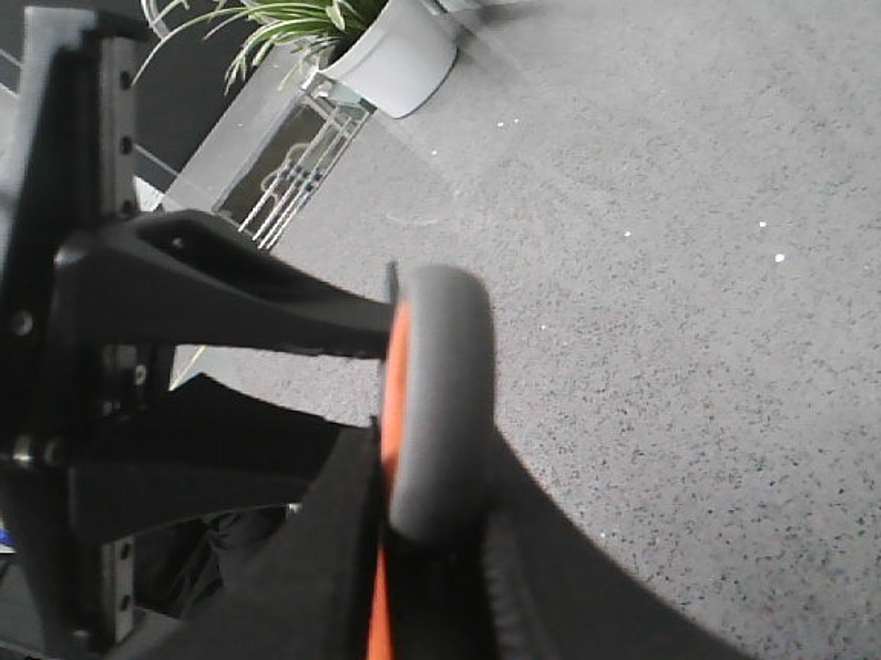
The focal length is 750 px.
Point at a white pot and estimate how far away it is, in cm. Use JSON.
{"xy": [400, 62], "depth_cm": 104.5}
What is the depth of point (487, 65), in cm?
99.0
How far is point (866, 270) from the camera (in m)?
0.408
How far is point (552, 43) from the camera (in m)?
0.881
